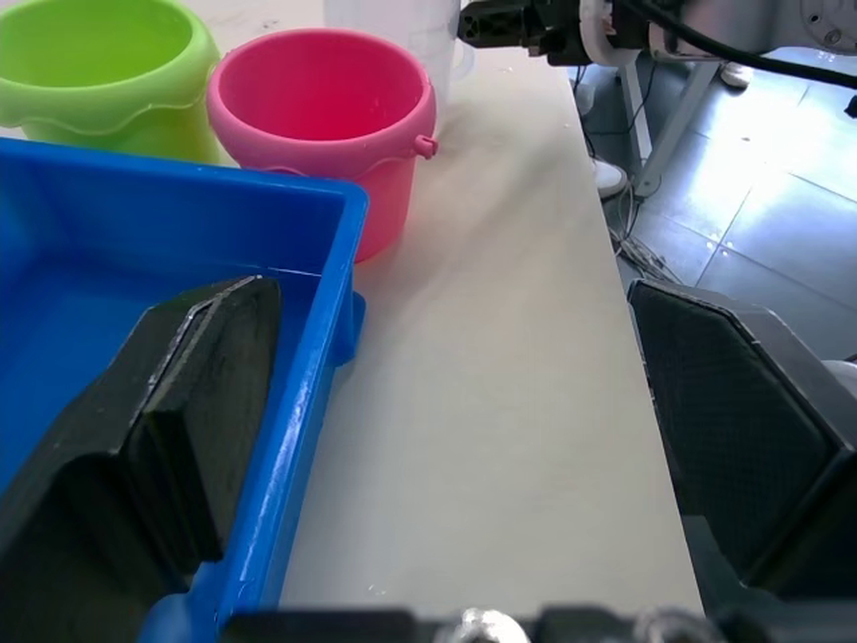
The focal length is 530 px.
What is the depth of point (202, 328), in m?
0.068
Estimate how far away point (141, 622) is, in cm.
6.4
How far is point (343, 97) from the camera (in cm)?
31.3
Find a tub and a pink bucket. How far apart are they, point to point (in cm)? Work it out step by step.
Tub: pixel (287, 403), depth ≈ 17.7 cm
Pink bucket: pixel (322, 127), depth ≈ 31.6 cm
Offset in the image plane ≈ 14.5 cm
Depth offset = 31.6 − 17.7 = 13.9 cm
Distance = √(offset in the image plane² + depth offset²) = √(14.5² + 13.9²) = 20.1 cm
